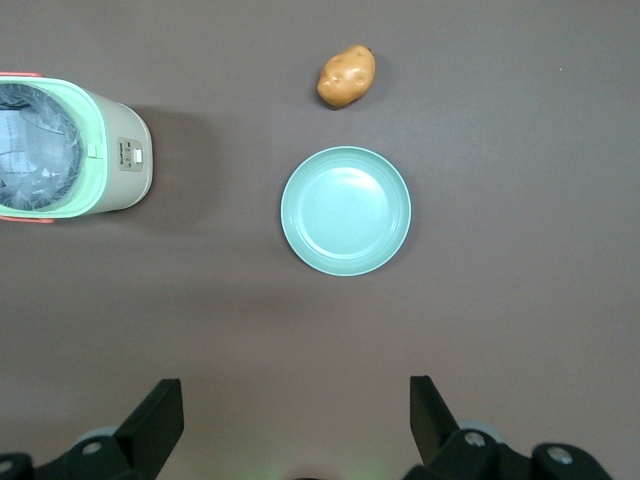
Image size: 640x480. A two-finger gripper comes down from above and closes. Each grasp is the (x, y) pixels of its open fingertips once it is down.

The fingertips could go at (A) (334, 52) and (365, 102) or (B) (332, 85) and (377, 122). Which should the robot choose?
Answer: A

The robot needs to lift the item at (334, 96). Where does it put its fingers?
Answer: [[333, 52], [359, 106]]

